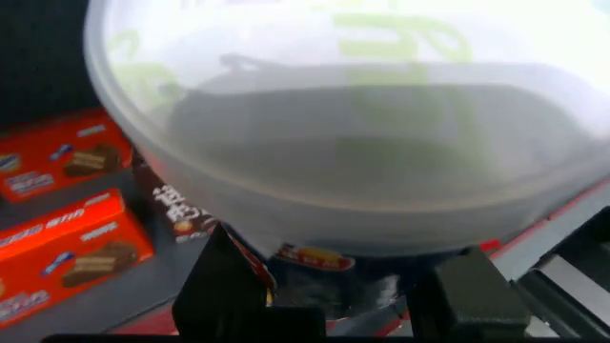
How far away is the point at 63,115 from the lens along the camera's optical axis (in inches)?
16.95

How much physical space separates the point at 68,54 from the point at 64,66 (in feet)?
0.058

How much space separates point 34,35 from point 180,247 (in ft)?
1.006

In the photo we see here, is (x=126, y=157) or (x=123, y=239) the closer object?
(x=123, y=239)

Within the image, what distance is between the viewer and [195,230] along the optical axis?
15.83 inches

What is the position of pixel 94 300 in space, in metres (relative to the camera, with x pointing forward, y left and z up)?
(0.365, 0.239, -0.144)

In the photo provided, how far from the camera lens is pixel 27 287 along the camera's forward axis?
0.326 metres

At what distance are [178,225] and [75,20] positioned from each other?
11.03 inches

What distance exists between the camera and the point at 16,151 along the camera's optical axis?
41.3cm

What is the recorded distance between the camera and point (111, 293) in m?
0.370

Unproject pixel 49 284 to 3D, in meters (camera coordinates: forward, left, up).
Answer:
(0.338, 0.270, -0.115)

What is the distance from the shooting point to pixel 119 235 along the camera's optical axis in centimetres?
34.4

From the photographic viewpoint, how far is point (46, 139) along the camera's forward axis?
16.50 inches

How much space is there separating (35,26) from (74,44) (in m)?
0.039

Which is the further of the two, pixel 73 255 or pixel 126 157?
pixel 126 157

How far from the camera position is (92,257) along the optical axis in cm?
34.4
